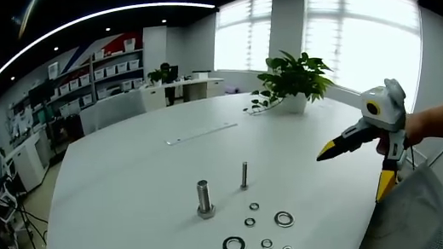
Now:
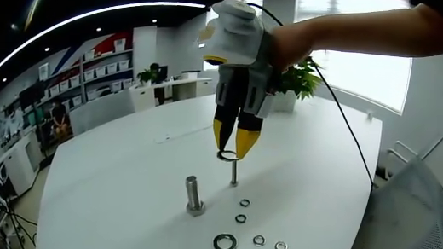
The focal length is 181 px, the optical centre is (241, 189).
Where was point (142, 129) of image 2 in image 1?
[153, 130]
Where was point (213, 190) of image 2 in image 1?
[223, 194]
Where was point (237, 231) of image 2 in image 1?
[246, 234]
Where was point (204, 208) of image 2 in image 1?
[214, 211]
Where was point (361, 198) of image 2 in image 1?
[368, 203]
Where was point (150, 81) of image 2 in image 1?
[160, 81]
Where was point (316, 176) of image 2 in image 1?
[325, 181]
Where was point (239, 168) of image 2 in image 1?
[250, 172]
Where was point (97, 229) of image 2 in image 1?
[109, 230]
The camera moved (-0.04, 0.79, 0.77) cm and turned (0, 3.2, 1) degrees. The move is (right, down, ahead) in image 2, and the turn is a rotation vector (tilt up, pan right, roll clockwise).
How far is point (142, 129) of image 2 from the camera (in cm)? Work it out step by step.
In image 1: (153, 130)
Lens distortion: too large to triangulate
Depth ~ 63.7 cm
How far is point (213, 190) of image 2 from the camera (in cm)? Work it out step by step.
In image 1: (223, 194)
Lens distortion: small
Corrected for the turn = (223, 194) rotated by (0, -3.2, -1) degrees = (213, 194)
Parallax in y = 194 - 190 = 4 px, too small to triangulate
Depth ~ 35.8 cm
